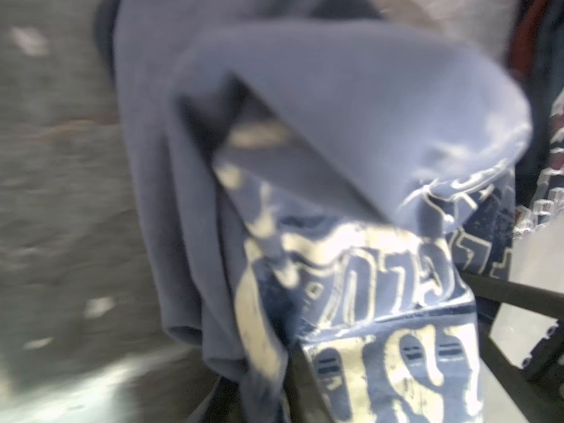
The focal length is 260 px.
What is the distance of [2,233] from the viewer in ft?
0.21

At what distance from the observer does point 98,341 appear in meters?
0.08

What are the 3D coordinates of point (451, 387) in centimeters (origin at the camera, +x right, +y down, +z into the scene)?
(6.4, 6.2, 10.2)

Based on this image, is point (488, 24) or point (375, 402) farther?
point (488, 24)

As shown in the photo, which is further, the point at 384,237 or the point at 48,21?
the point at 384,237

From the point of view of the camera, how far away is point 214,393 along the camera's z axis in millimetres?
66

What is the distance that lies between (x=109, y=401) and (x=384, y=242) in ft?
0.36

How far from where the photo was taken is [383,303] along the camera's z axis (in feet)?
0.31

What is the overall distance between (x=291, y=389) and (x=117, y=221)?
69 millimetres

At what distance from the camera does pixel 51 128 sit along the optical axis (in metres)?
0.07

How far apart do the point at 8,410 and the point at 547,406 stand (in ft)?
0.65

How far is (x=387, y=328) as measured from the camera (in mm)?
96

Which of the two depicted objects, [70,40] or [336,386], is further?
[336,386]

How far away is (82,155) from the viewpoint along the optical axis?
0.07 m

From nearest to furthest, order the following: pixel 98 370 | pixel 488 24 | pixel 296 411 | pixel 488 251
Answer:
pixel 296 411, pixel 98 370, pixel 488 251, pixel 488 24

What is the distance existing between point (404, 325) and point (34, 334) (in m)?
0.12

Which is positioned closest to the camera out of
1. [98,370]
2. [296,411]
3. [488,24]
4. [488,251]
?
[296,411]

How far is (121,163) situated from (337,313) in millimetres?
82

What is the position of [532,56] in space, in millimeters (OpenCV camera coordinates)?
(197, -114, 217)

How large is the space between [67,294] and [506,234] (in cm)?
19.0

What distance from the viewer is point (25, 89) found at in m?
0.06

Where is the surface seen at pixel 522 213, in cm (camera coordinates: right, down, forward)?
(20.4, 0.2, 23.4)

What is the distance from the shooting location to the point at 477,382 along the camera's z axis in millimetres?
105
